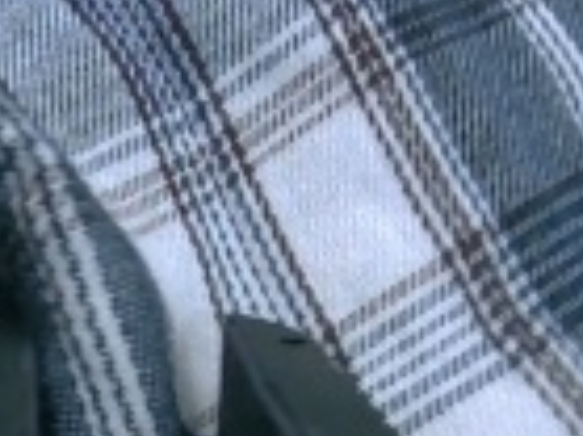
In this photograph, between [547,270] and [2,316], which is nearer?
[2,316]

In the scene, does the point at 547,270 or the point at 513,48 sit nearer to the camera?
the point at 547,270

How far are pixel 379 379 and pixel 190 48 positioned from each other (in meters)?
0.046

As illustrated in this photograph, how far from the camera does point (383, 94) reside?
125 millimetres

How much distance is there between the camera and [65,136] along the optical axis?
0.331 feet

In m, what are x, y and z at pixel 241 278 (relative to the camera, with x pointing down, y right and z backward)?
(0.007, -0.006, -0.101)

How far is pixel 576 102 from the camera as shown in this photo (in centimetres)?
14.0

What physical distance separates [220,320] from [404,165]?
0.114 ft

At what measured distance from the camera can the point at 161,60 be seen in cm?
11.0

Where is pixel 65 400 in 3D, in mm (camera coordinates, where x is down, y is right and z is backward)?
(17, -21, -85)

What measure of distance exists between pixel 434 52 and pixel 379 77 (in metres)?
0.012

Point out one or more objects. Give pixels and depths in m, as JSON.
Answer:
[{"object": "plaid shirt", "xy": [467, 144], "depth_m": 0.128}]

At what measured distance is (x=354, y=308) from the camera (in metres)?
0.104

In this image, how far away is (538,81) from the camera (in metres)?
0.139

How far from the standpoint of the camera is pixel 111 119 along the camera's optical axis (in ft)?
0.340

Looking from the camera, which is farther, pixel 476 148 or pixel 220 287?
pixel 476 148

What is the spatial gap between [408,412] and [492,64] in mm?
57

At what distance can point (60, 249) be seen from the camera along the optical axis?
3.40 inches
